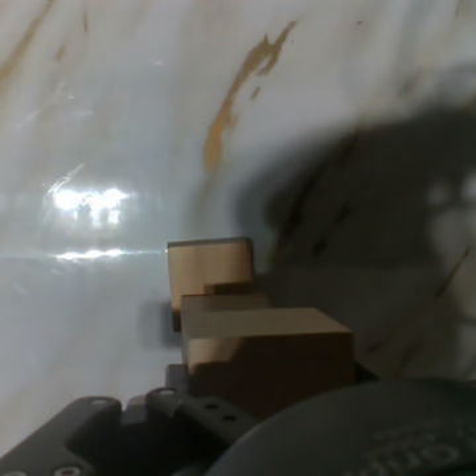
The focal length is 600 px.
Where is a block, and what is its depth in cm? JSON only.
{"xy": [210, 263], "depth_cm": 32.9}
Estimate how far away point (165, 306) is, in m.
0.40
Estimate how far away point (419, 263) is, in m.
0.39
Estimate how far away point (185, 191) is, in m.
0.39
